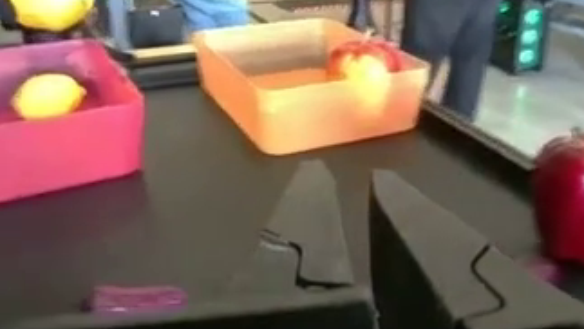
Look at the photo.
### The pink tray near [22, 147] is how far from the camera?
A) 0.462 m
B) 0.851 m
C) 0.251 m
A) 0.462 m

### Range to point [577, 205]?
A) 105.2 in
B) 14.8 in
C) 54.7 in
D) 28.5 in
B) 14.8 in

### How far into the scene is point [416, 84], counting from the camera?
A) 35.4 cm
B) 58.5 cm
B) 58.5 cm

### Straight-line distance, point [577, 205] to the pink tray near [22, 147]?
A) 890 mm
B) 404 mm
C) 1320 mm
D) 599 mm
B) 404 mm

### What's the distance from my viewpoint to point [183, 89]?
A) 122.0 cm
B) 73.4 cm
B) 73.4 cm

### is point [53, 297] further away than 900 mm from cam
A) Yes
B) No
B) No

